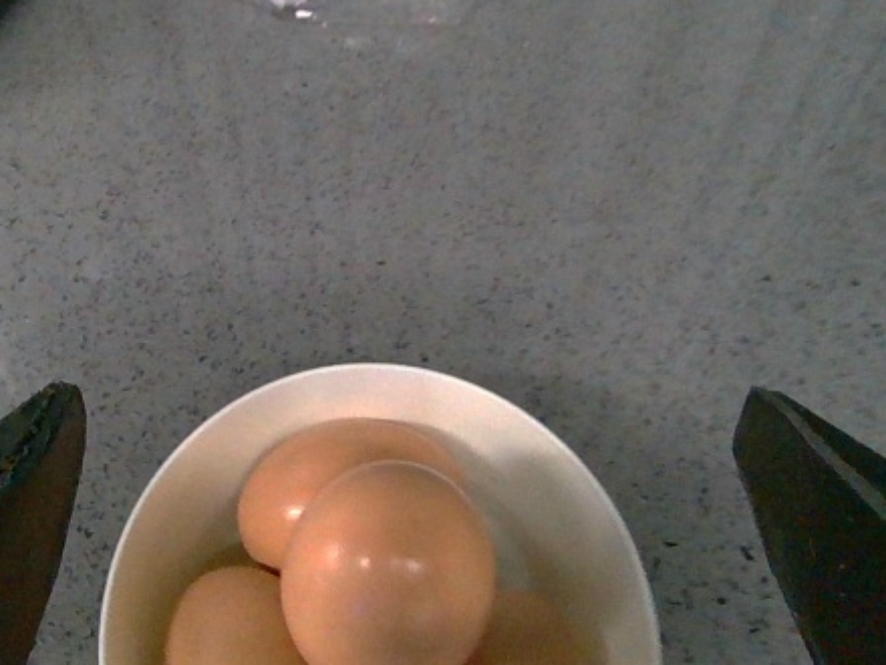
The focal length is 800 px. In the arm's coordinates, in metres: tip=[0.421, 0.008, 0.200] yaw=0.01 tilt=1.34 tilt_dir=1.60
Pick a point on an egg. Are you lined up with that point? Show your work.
Egg: at (387, 565)
Where the gripper would land, going straight down: (391, 611)
Offset right in the picture ≈ -0.001 m
Offset up in the picture ≈ 0.007 m
Picture right, in the arm's axes = (cos(yaw), sin(yaw)) = (cos(0.01), sin(0.01)) = (1.000, 0.010)
Picture up, in the arm's axes = (-sin(yaw), cos(yaw)) = (-0.010, 1.000)
Move = offset right * picture right + offset up * picture up = -0.001 * (1.000, 0.010) + 0.007 * (-0.010, 1.000) = (-0.001, 0.007) m
New position = tip + move = (0.421, 0.008) + (-0.001, 0.007) = (0.420, 0.015) m
Length of the move = sqrt((-0.001)^2 + 0.007^2) = 0.007 m
Lined up (within 0.02 m)? 0.007 < 0.02, so yes
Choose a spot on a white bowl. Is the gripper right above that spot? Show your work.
White bowl: at (562, 539)
Where the gripper would land, going straight down: (391, 611)
Offset right in the picture ≈ 0.042 m
Offset up in the picture ≈ 0.032 m
Picture right, in the arm's axes = (cos(yaw), sin(yaw)) = (cos(0.01), sin(0.01)) = (1.000, 0.010)
Picture up, in the arm's axes = (-sin(yaw), cos(yaw)) = (-0.010, 1.000)
Move = offset right * picture right + offset up * picture up = 0.042 * (1.000, 0.010) + 0.032 * (-0.010, 1.000) = (0.042, 0.032) m
New position = tip + move = (0.421, 0.008) + (0.042, 0.032) = (0.463, 0.040) m
Length of the move = sqrt(0.042^2 + 0.032^2) = 0.053 m
Lined up (within 0.02 m)? 0.053 >= 0.02, so no
